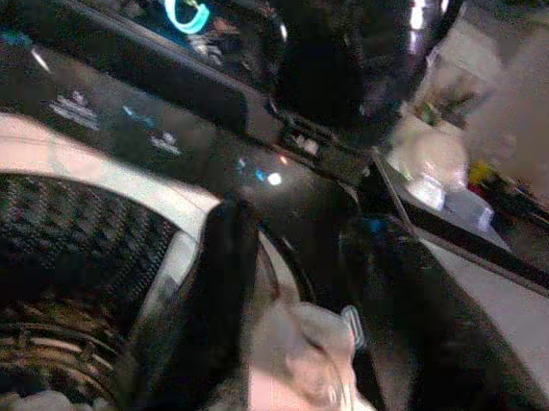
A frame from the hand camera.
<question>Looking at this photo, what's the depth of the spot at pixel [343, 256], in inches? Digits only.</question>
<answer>4.0</answer>
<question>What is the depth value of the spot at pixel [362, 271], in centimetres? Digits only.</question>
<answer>8.6</answer>
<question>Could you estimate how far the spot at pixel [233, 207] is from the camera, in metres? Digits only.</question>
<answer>0.094</answer>
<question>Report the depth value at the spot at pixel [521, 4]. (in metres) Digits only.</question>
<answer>1.088</answer>
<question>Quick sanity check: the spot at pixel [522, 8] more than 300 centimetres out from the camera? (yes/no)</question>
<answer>No</answer>
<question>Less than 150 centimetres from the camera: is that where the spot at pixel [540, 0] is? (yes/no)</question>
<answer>Yes</answer>
